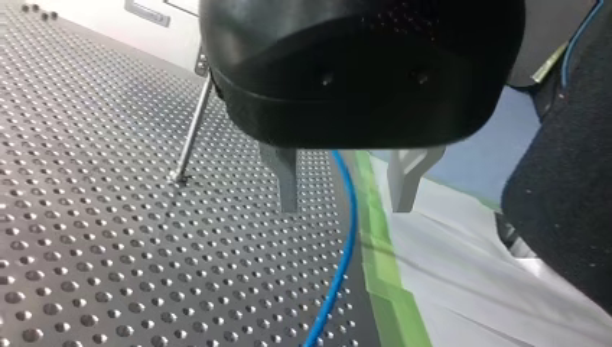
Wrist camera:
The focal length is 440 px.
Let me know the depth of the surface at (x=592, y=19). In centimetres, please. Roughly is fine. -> Around 111 centimetres.
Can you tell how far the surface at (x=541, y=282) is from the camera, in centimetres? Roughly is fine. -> Around 65 centimetres.
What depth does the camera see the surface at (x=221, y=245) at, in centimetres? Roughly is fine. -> Around 36 centimetres.
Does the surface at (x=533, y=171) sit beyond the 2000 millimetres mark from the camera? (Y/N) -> N.
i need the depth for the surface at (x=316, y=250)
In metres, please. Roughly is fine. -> Around 0.41 metres.
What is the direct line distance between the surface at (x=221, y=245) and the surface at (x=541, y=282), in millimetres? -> Around 519 millimetres.
